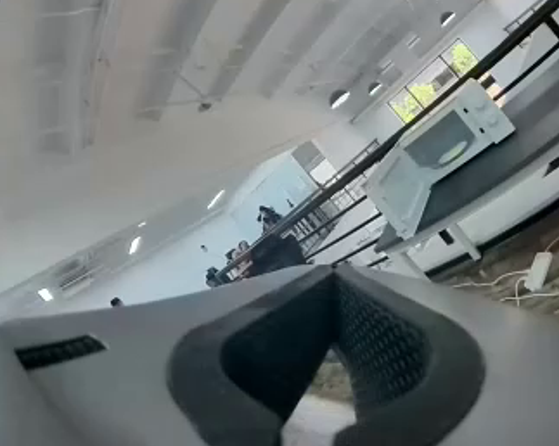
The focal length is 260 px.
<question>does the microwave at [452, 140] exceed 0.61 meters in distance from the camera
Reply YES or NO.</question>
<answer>YES</answer>
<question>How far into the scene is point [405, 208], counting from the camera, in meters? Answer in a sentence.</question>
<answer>The camera's distance to point [405, 208] comes out to 0.84 meters.</answer>
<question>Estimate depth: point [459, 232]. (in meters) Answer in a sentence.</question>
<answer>From where the picture was taken, point [459, 232] is about 1.47 meters away.</answer>
